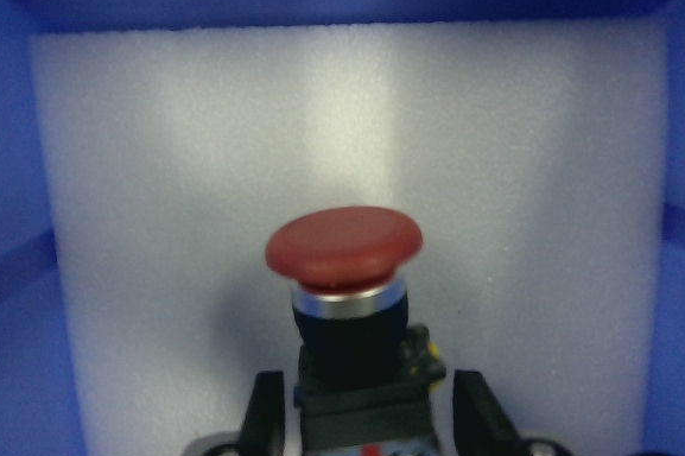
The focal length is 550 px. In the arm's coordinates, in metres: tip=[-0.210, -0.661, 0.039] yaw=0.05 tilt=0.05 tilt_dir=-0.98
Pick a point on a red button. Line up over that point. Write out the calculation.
Red button: pixel (337, 251)
Where the gripper would land: (369, 406)
Offset right in the image ≈ -0.009 m
Offset up in the image ≈ 0.053 m
Image right, in the arm's axes = (cos(yaw), sin(yaw)) = (cos(0.05), sin(0.05)) = (0.999, 0.050)
Image up, in the arm's axes = (-sin(yaw), cos(yaw)) = (-0.050, 0.999)
Move = offset right · image right + offset up · image up = -0.009 · (0.999, 0.050) + 0.053 · (-0.050, 0.999) = (-0.012, 0.052) m
Goal = tip + move = (-0.210, -0.661) + (-0.012, 0.052) = (-0.222, -0.609) m
Distance to move = √((-0.012)² + 0.052²) = 0.053 m
Lined up before moving (within 0.02 m)? 0.053 ≥ 0.02, so no
